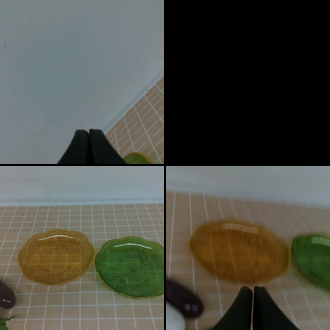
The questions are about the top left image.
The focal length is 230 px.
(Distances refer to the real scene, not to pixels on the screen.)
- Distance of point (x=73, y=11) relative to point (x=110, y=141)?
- 388 millimeters
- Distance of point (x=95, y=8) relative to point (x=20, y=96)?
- 321 millimeters
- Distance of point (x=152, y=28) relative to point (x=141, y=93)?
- 203 millimeters
